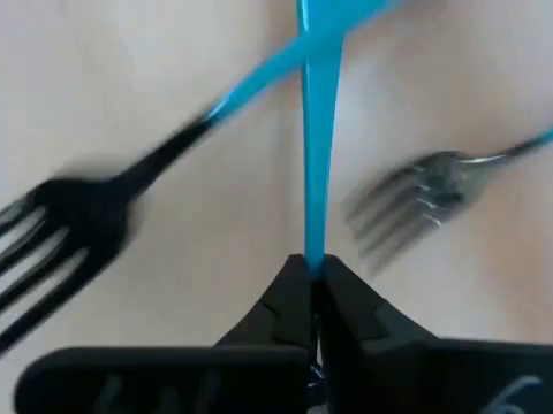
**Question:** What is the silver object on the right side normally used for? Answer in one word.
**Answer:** Eating

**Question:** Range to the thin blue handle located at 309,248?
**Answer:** Around 4.4 in.

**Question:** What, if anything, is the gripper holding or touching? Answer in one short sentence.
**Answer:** The gripper is holding an object by its blue handle.

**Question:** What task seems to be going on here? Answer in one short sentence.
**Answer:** The gripper seems to be picking up or moving cutlery on a pale surface.

